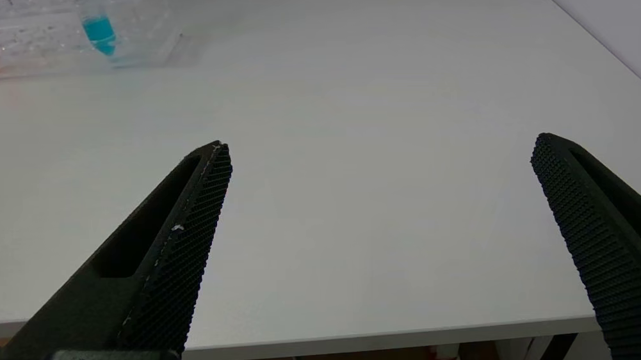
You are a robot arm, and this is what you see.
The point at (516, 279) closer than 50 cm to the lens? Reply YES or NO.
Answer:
YES
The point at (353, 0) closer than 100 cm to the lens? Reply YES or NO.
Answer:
YES
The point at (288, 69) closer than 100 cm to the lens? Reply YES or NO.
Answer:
YES
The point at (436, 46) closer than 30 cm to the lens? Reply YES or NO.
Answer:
NO
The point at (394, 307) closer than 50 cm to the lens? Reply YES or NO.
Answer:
YES
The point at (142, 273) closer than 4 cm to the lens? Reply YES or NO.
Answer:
NO
